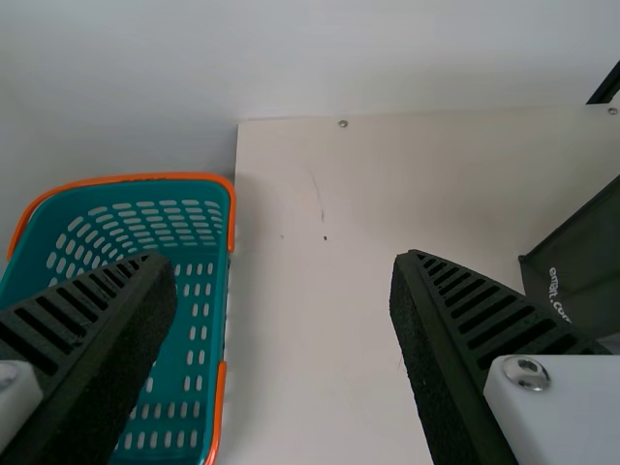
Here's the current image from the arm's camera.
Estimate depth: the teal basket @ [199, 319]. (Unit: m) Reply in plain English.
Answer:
The range from the camera to the teal basket @ [199, 319] is 0.592m.
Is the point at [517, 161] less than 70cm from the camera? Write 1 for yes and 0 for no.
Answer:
1
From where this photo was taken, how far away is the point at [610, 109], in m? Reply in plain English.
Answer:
The distance between the lens and the point at [610, 109] is 0.604m.
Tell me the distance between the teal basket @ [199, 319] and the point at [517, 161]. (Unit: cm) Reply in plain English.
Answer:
A string stretched from the teal basket @ [199, 319] to the point at [517, 161] would measure 54.2cm.
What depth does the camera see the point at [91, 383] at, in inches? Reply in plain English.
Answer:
The depth of the point at [91, 383] is 2.8in.
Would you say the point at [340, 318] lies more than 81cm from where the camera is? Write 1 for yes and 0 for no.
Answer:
0
